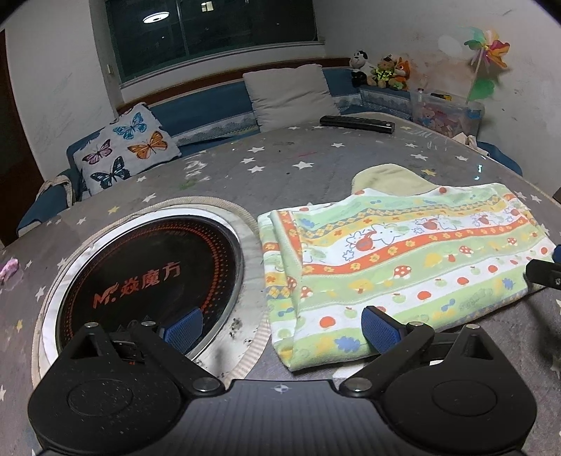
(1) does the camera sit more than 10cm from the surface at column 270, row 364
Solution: yes
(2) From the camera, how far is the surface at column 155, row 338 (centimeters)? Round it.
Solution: 8cm
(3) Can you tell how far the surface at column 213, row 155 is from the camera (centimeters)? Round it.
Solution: 47cm
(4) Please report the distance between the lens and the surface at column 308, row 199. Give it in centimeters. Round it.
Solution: 30cm
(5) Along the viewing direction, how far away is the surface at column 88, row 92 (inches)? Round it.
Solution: 48in
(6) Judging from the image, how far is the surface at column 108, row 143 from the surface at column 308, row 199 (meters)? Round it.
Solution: 1.54m
